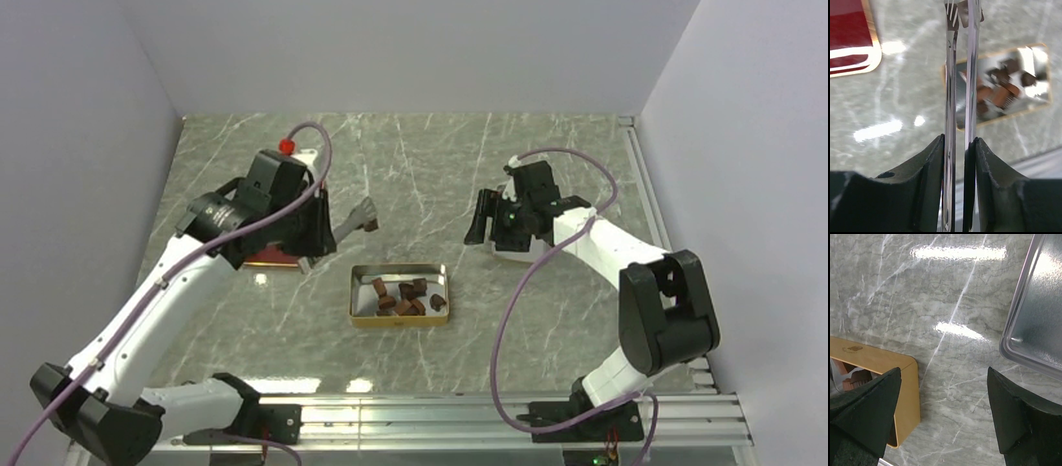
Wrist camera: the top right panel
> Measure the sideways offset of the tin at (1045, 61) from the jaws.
From here, 16.1 centimetres right.
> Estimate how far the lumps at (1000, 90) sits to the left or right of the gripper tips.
6.5 centimetres right.
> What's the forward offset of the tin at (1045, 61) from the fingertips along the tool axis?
About 26.0 centimetres, forward only.
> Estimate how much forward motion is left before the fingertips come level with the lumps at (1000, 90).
The lumps at (1000, 90): 19.0 centimetres.
